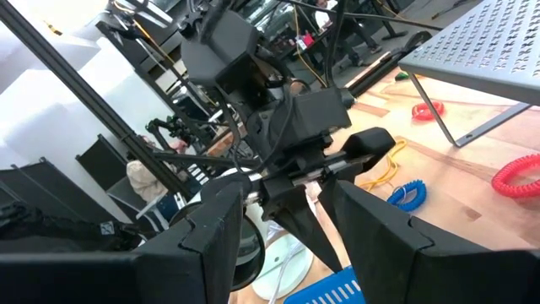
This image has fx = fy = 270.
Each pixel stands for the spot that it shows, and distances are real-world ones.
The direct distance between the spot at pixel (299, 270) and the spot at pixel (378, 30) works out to four hundred fifty-seven centimetres.
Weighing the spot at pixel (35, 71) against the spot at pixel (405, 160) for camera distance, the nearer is the spot at pixel (405, 160).
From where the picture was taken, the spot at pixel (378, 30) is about four hundred fifteen centimetres away.
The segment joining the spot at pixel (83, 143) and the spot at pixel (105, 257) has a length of four hundred seven centimetres.
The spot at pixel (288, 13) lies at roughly three hundred seventy-eight centimetres from the camera.
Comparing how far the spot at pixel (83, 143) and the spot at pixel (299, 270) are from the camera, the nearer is the spot at pixel (299, 270).
